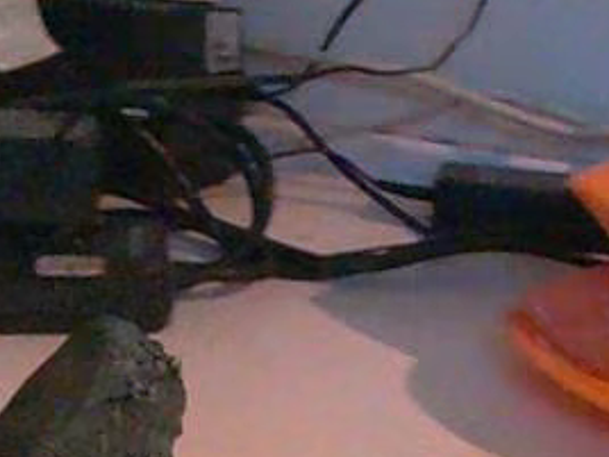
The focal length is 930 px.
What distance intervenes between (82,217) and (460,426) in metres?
0.163

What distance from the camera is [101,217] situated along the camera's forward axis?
0.391 metres

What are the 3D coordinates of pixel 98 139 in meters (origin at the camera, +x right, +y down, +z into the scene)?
(-0.078, -0.033, 0.365)

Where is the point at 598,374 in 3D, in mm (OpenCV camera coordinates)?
(109, 54, 330)

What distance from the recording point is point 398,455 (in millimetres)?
288

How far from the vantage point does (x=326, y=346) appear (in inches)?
14.42

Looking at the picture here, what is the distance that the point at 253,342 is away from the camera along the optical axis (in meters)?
0.366

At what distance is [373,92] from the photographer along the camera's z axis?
1.891 feet

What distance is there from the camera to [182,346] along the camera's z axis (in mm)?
360

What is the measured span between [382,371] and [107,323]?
260 millimetres

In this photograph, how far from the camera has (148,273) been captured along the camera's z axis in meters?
0.369

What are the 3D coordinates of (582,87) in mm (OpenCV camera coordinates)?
(159, -80, 523)

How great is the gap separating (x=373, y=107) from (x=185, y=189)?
17.0cm

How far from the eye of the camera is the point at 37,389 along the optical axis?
83 millimetres

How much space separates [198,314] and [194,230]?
0.073 m

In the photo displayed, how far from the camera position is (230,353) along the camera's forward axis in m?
0.356

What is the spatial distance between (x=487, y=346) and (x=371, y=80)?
249 millimetres

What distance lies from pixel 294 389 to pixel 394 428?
42mm
